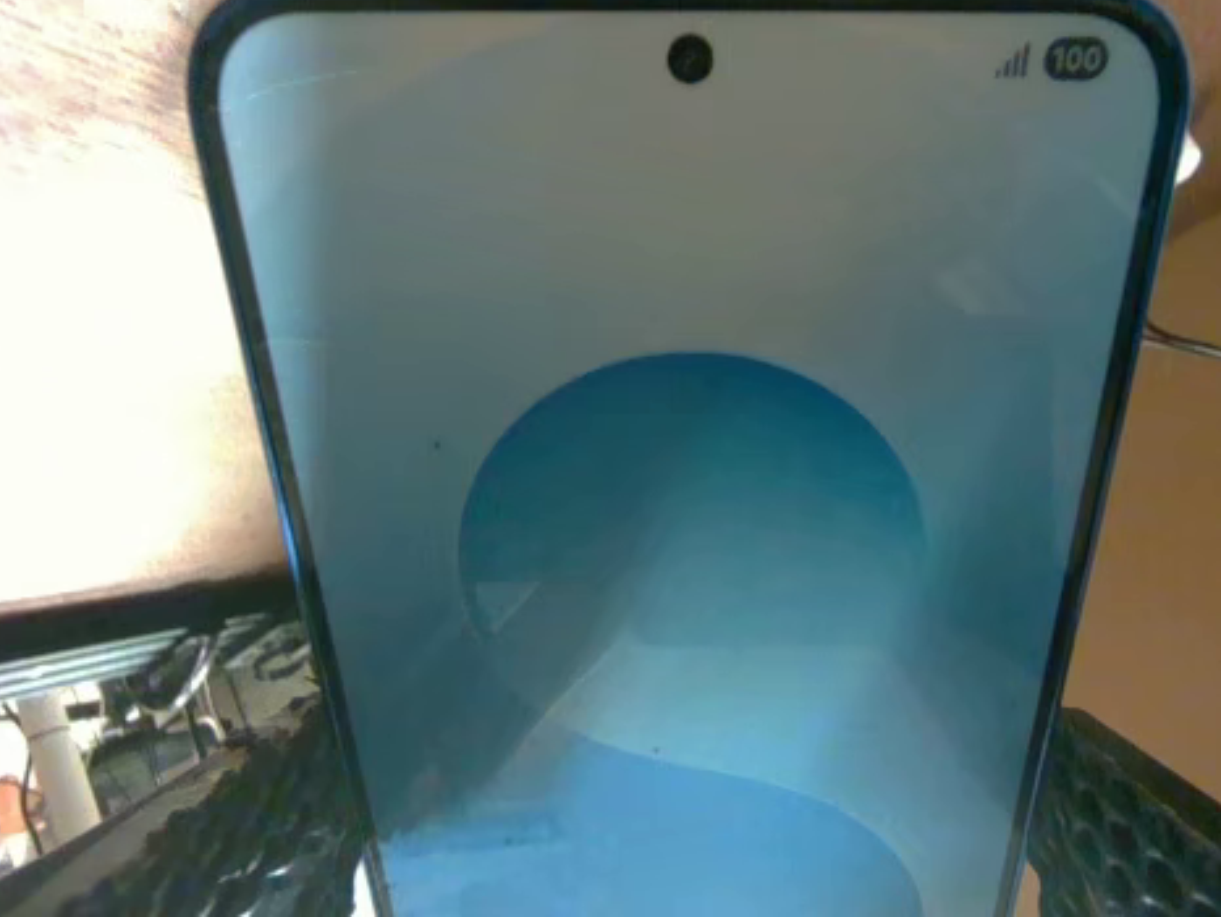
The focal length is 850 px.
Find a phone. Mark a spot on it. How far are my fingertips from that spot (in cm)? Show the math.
Where the fingertips would meet: at (706, 748), depth ~ 9.5 cm
Phone: at (693, 244), depth ~ 6.7 cm
Ahead = object depth - fingertip depth = 6.7 - 9.5 = -2.8 cm
Right of the fingertips ~ -0.1 cm
Down from the fingertips ~ -5.0 cm
Total distance = sqrt(ahead**2 + right**2 + down**2) = sqrt((-2.8)**2 + (-0.1)**2 + (-5.0)**2) = 5.7 cm
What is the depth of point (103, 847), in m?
0.062
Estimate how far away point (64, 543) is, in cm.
33.0
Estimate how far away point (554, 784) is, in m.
0.090
